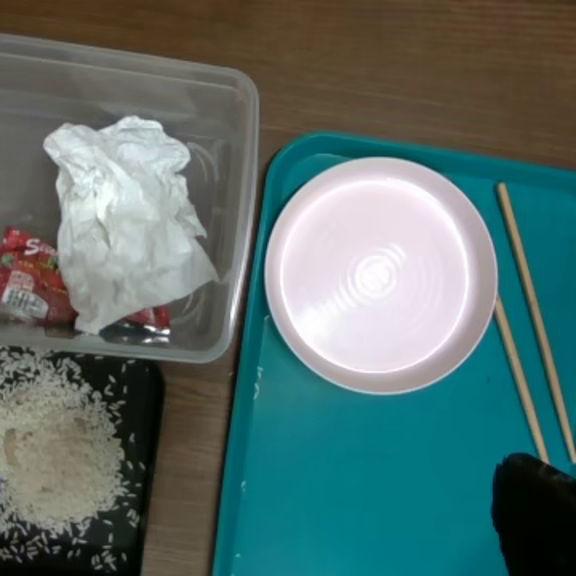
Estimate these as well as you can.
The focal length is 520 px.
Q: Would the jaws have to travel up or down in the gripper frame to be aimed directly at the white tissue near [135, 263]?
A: down
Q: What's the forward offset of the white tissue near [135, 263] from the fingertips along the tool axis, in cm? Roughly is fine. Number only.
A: 27
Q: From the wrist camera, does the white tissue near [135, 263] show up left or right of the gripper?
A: left
